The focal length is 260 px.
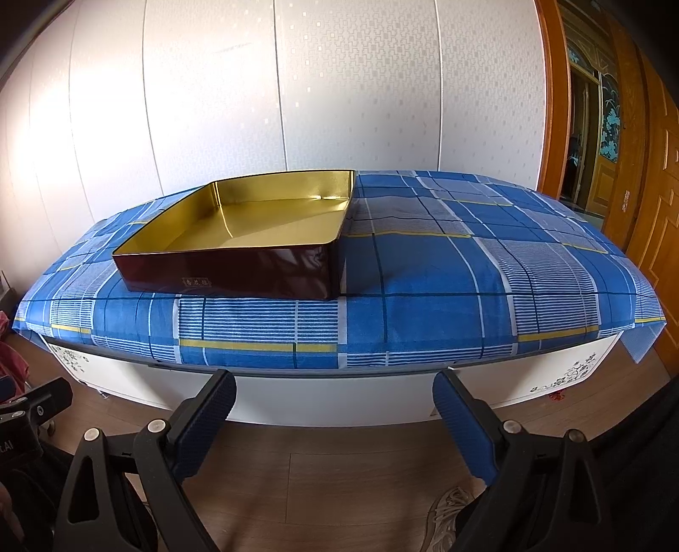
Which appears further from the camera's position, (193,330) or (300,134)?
(300,134)

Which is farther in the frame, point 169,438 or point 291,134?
point 291,134

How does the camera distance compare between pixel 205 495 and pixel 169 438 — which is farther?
pixel 205 495

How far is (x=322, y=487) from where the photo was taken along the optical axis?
41.3 cm

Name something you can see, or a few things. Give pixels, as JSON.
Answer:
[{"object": "wooden door", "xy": [654, 178]}]

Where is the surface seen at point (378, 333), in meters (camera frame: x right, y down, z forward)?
(0.037, 0.033, 0.221)

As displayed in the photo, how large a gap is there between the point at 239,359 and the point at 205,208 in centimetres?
33.0

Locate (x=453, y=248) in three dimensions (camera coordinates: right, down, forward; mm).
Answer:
(140, -54, 283)

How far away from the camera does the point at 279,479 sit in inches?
16.89

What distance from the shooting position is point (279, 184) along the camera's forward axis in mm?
431

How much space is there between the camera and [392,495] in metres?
0.386

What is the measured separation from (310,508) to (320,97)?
2.916ft

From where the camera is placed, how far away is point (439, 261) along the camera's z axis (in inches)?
10.34

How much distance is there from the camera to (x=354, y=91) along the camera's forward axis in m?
0.481

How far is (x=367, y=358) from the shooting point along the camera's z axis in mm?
218

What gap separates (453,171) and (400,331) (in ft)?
1.925

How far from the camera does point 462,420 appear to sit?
3.14 inches

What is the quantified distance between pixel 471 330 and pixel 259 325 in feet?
0.639
